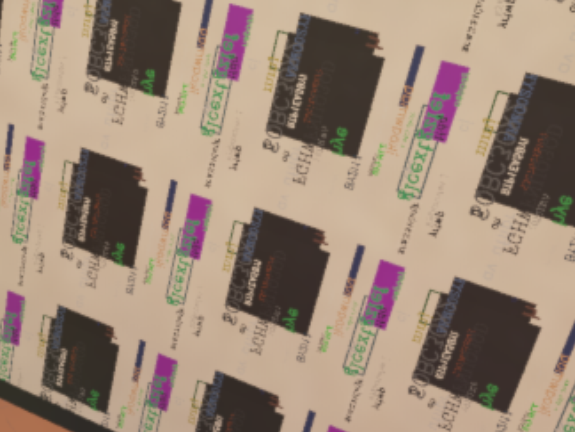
How much distance separates the camera from the surface at x=380, y=335 in centimetres?
36.1 cm.
At what distance from the camera does the surface at x=125, y=237 appear in centimetres?
38.0 cm.
Find the real distance, not the image one, between the surface at x=125, y=237 and the surface at x=471, y=96. Give it in centimetres.
14.1 cm.
Is the separation between the surface at x=286, y=196 and the camera under 20 cm? Write 1 for yes and 0 for no.
0
The surface at x=66, y=303 is how far from the camera in centimetres?
40.0 cm.
